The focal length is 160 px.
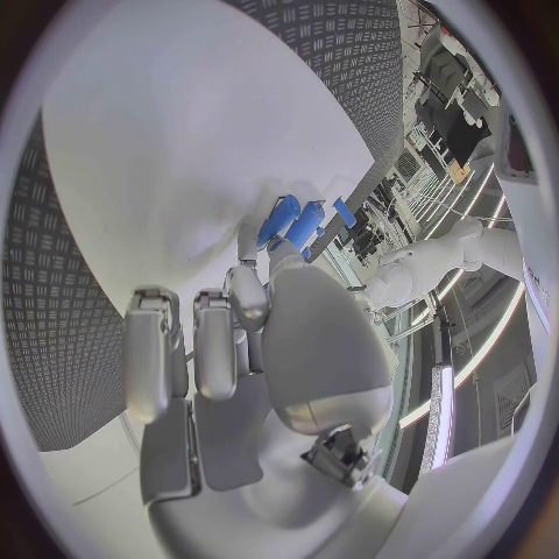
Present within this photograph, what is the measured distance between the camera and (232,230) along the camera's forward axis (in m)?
0.112

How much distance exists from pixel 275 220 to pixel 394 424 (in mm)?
2286

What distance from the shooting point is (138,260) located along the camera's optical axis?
0.219ft

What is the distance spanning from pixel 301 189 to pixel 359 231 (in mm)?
1854

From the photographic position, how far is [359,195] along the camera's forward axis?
1.173ft

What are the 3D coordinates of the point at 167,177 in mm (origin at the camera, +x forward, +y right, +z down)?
(53, -45, -34)

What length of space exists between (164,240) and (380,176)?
21.71 inches

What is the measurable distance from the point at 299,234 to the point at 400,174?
9.021ft

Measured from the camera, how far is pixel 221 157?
0.065m

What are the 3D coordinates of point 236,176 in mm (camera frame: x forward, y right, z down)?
(80, -21, -46)

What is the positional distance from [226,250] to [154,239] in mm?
64

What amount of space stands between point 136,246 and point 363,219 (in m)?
1.981

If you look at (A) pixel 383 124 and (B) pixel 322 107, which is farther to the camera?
(A) pixel 383 124

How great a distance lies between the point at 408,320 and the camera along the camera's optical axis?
76.63 inches

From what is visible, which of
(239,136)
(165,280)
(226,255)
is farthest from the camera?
(226,255)

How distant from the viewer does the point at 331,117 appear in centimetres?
8.8

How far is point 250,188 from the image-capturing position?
9.4 centimetres

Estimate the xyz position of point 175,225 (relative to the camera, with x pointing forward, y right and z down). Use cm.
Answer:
(7.3, -5.3, -2.3)

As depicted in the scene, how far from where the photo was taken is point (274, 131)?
7.2 cm

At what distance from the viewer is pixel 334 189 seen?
0.632 ft

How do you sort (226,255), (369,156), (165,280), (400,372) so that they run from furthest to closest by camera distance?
(400,372) → (369,156) → (226,255) → (165,280)

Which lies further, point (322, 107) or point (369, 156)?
point (369, 156)

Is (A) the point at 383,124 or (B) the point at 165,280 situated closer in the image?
(B) the point at 165,280
